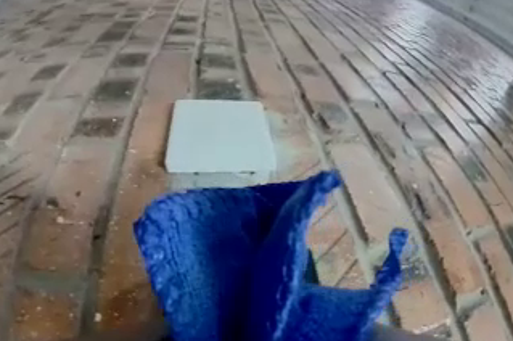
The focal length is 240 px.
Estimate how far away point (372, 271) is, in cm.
15.8
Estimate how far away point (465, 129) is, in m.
0.315
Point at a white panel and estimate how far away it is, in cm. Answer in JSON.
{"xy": [222, 139], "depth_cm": 20.1}
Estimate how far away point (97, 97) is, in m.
0.228
